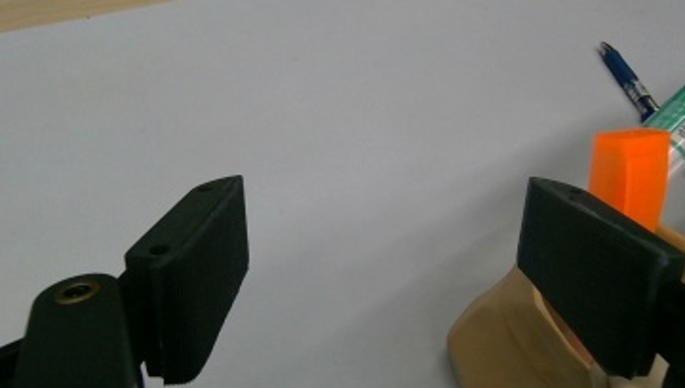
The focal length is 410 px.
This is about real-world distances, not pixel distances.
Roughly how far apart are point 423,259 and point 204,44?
228 mm

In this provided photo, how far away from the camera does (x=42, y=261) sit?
20.4 cm

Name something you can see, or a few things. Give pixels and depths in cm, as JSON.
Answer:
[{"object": "blue pen", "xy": [626, 69], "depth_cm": 33.3}]

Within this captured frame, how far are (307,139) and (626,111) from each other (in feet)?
0.831

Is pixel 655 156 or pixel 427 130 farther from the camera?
pixel 427 130

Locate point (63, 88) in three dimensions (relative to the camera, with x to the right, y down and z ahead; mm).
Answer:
(-180, -68, 273)

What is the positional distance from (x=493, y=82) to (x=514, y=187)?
0.104 meters

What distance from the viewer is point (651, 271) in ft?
0.226

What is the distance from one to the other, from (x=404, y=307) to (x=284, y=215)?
0.268ft

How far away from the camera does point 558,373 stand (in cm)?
12.5

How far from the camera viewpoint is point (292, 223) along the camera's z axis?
229 millimetres

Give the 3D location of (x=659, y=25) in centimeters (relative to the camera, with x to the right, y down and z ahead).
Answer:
(31.9, -17.0, 40.3)

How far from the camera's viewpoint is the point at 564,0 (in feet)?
1.352

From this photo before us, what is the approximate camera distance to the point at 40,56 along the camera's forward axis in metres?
0.290

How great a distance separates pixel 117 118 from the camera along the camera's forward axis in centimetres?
26.2

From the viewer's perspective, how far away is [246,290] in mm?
204

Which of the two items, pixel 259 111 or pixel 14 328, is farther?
pixel 259 111

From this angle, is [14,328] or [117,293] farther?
[14,328]
